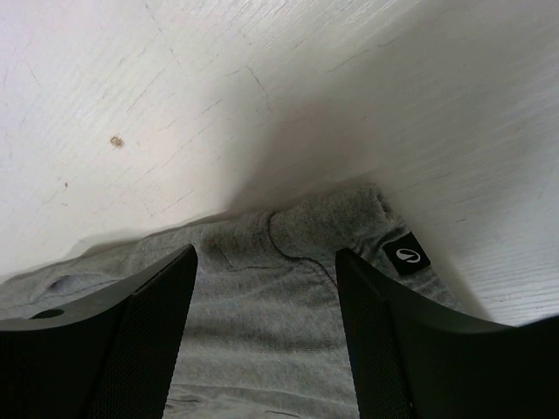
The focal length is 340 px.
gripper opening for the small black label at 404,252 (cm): 1.3
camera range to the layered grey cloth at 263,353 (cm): 19.8
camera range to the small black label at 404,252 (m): 0.139
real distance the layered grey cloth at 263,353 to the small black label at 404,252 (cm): 10.8
